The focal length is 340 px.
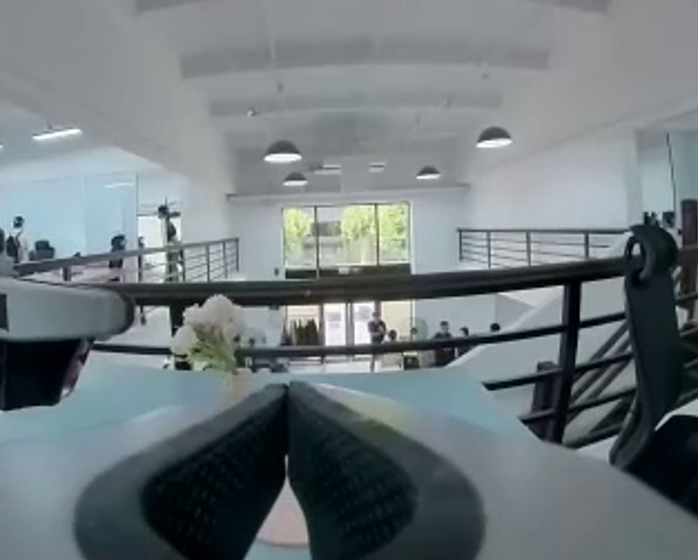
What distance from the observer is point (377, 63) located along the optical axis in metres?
4.110

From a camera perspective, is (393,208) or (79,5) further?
(393,208)

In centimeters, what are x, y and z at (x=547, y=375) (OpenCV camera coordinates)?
(76.7, 38.2, 125.4)

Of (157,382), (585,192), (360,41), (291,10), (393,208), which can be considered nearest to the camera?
(157,382)

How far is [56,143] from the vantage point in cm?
401.7

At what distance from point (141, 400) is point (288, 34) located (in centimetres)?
444.4

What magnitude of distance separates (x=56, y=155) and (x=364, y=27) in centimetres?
540.0

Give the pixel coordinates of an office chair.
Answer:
(652, 353)

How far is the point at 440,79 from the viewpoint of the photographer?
4828 millimetres

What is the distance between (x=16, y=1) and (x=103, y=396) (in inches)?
102.05

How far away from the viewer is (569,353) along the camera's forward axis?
1224mm

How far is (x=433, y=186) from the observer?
712.3 cm

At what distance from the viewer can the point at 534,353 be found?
288.7 centimetres

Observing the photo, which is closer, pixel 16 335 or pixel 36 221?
pixel 16 335

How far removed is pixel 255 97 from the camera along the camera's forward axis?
16.063 ft

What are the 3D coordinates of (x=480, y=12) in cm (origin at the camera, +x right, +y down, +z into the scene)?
(177.3, -318.0, 331.7)

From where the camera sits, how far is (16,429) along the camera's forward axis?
51.7 cm

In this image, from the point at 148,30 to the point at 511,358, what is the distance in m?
5.139
